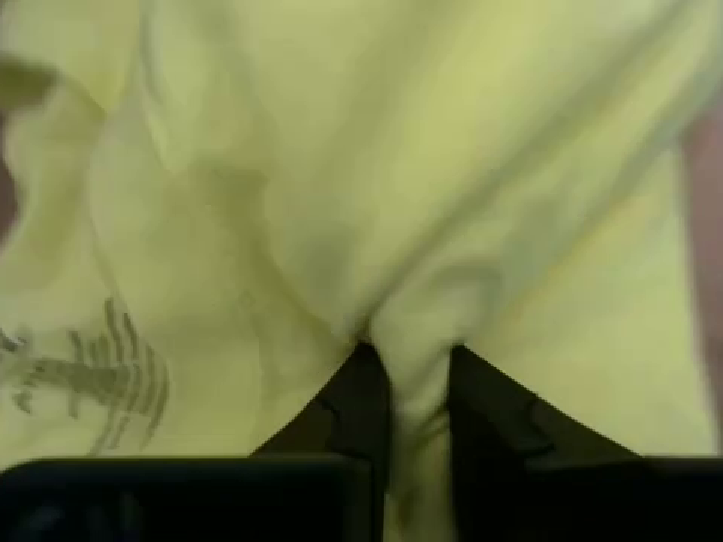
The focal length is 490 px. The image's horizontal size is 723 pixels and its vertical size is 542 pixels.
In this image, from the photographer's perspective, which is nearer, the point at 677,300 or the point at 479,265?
the point at 479,265

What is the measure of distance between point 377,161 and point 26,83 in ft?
0.307

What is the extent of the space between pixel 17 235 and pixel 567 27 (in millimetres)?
130

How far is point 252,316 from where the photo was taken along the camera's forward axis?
0.102 meters

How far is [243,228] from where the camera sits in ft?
0.334

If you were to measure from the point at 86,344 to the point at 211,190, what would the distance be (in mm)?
44

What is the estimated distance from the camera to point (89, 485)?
0.110 feet

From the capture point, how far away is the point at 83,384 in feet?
0.360

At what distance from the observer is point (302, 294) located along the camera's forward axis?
97mm

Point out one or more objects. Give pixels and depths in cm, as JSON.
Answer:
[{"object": "yellow cloth", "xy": [411, 334], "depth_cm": 8.8}]

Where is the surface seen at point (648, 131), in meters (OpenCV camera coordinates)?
(0.067, -0.033, 0.114)

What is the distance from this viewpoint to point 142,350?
0.341ft

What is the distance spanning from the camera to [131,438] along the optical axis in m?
0.110

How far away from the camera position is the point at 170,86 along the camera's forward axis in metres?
0.105

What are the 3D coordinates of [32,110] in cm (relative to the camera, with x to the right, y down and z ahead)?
(-8.1, -4.0, 11.9)

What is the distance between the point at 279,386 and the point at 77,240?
0.192 feet

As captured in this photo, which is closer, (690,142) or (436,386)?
(436,386)

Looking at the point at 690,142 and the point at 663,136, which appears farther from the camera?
the point at 690,142
